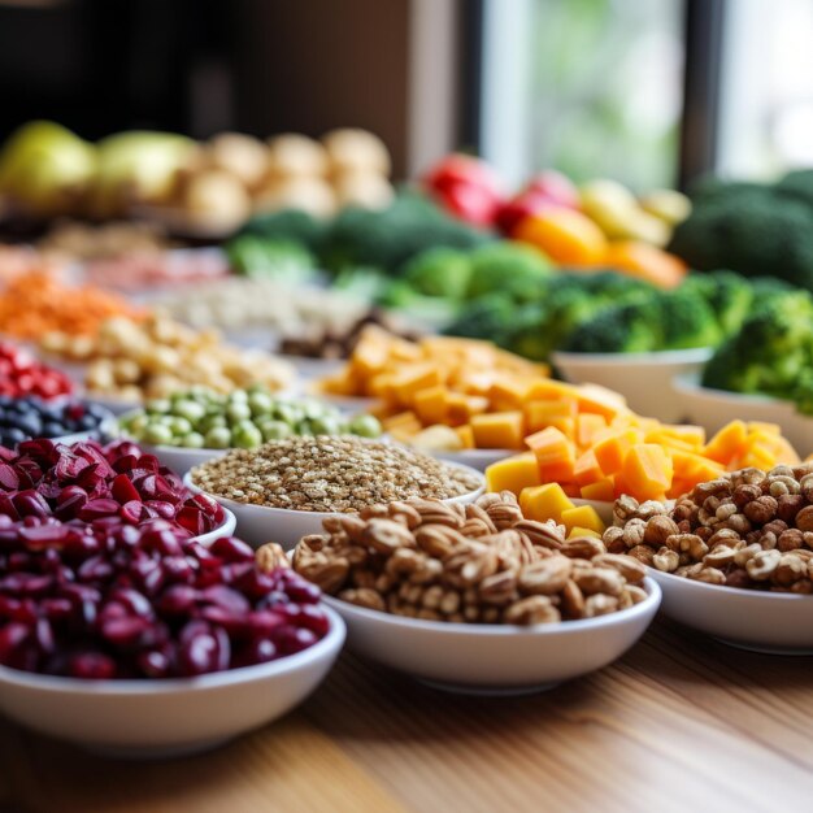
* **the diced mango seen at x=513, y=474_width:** 0.026 metres
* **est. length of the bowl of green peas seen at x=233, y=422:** 0.136 metres
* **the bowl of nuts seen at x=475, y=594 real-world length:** 0.147 metres
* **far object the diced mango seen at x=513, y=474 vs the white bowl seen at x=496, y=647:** the diced mango
